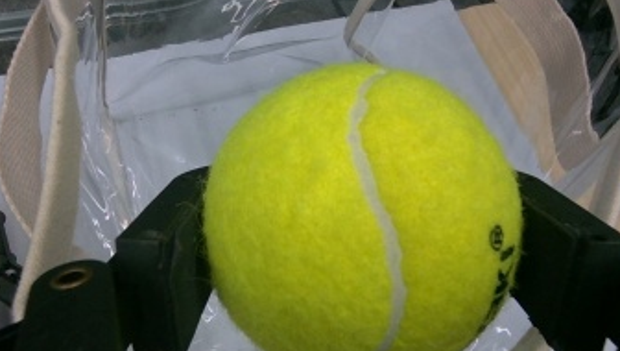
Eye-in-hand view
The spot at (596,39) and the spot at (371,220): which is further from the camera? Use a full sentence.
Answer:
Of the spot at (596,39) and the spot at (371,220), the more distant from the viewpoint is the spot at (596,39).
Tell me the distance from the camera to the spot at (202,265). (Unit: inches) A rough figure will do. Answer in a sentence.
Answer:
The distance between the camera and the spot at (202,265) comes out to 3 in.
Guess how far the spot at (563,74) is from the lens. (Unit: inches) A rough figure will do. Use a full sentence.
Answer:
As far as I can tell, the spot at (563,74) is 8 in from the camera.
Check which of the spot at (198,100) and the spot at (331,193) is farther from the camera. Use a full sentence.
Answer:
Measured from the camera, the farther of the spot at (198,100) and the spot at (331,193) is the spot at (198,100).
